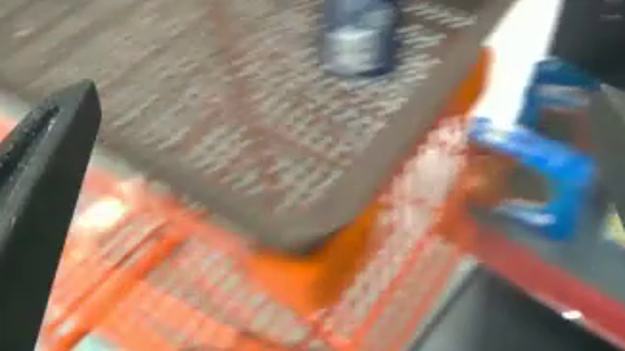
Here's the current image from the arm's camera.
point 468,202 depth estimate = 775mm
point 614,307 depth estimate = 699mm
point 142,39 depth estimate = 531mm
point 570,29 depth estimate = 785mm
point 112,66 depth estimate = 509mm
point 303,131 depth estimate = 454mm
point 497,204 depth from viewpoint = 759mm
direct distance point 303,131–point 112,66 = 178mm
